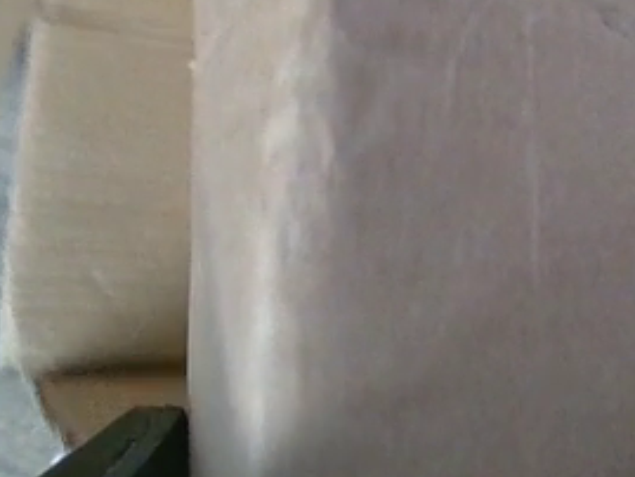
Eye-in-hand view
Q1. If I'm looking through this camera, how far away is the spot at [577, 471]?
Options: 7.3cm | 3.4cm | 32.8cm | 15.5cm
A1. 7.3cm

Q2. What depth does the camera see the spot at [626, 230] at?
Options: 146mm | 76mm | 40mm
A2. 76mm

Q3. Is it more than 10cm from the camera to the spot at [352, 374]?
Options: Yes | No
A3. No

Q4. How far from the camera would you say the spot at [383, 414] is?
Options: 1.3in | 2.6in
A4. 2.6in

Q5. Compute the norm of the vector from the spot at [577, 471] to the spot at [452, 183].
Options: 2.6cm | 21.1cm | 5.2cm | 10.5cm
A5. 2.6cm

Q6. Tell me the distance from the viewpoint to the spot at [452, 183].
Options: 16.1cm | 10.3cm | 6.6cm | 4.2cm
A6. 6.6cm

